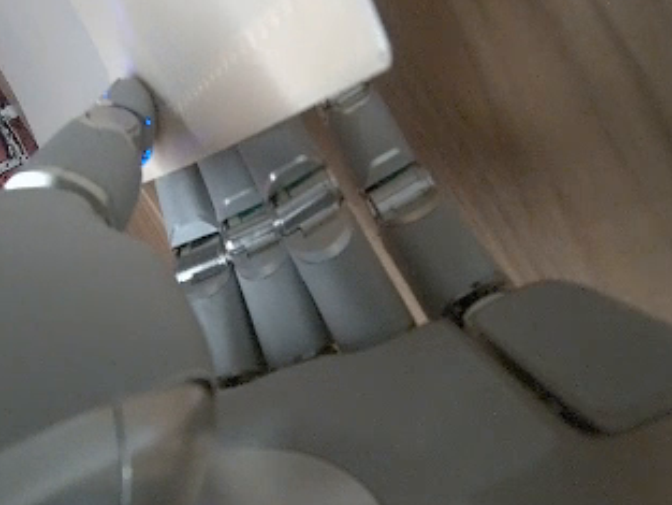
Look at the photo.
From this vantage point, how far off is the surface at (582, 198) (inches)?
around 6.2 inches

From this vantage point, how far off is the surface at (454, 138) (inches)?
around 6.8 inches

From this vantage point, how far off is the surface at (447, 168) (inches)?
around 7.0 inches

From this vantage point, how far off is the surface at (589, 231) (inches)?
around 6.4 inches

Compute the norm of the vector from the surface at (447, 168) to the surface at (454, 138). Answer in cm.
around 1.0 centimetres

